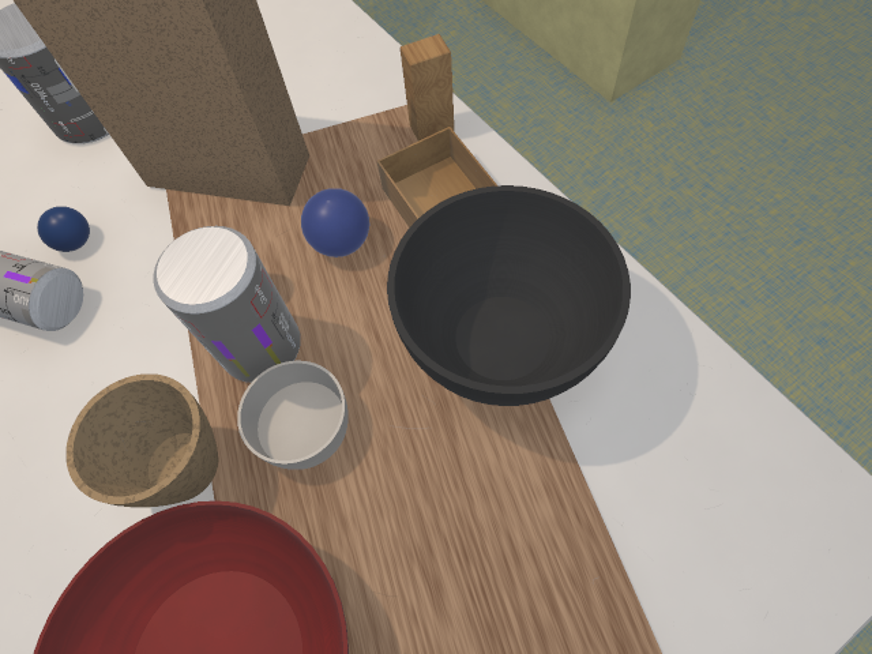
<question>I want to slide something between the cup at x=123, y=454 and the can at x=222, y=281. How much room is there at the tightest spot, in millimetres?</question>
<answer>32 millimeters</answer>
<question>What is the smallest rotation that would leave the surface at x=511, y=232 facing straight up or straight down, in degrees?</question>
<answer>68 deg</answer>
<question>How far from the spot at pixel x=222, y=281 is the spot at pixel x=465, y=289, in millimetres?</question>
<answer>193 millimeters</answer>
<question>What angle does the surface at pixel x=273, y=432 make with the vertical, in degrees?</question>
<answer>90 deg</answer>
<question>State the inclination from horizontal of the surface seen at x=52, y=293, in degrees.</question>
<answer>90 deg</answer>
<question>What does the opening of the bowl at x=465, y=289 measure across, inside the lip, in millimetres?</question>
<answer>152 millimeters</answer>
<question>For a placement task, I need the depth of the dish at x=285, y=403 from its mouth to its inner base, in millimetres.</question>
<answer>29 millimeters</answer>
